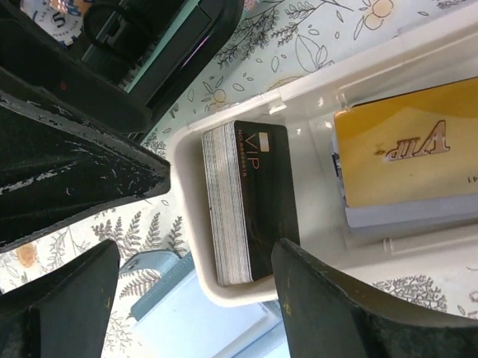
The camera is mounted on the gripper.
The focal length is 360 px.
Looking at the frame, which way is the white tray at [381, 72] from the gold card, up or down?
up
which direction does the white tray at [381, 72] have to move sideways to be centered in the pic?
left
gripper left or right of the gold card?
left
